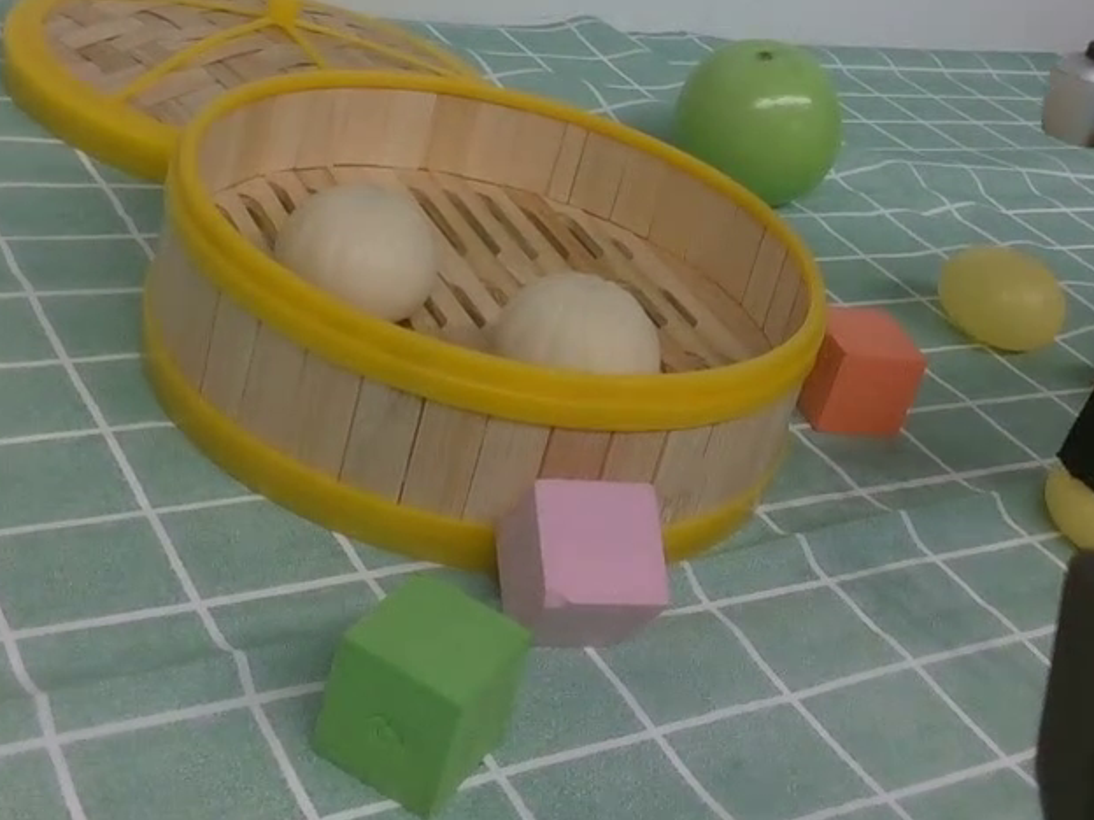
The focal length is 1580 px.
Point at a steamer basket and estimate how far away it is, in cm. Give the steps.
Location: (365, 417)
Opposite edges: (161, 240), (790, 412)
Apparent size = sqrt((790 - 161)**2 + (412 - 240)**2) = 652 px
Real size ~ 19.2 cm
Depth = focal length * real size / apparent size = 1580 * 19.2 / 652 = 46.5 cm
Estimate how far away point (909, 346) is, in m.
0.565
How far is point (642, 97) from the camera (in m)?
0.841
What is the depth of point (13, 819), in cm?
32.2
